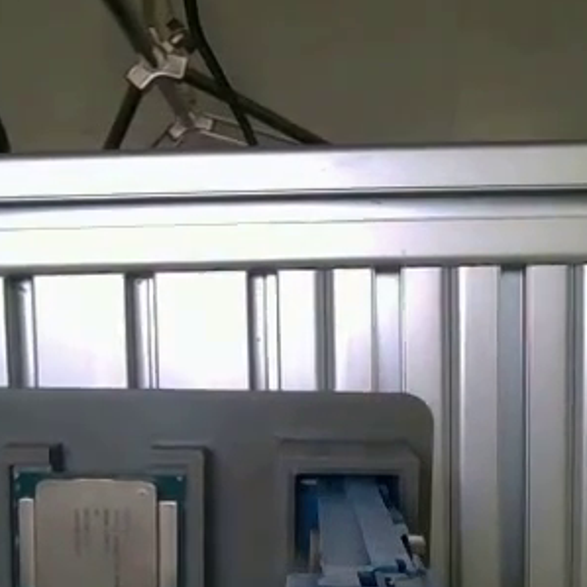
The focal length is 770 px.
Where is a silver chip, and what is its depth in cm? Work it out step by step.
Pixel: (93, 523)
Edge pixels: (36, 547), (158, 547)
Size in pixels = 158 - 36 = 122 px
Physical size ≈ 3.7 cm
Distance from the camera = focal length * physical size / size in pixels = 770 * 3.7 / 122 = 23.4 cm
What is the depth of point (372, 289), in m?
0.25
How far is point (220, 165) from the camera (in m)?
0.24
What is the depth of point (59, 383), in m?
0.25
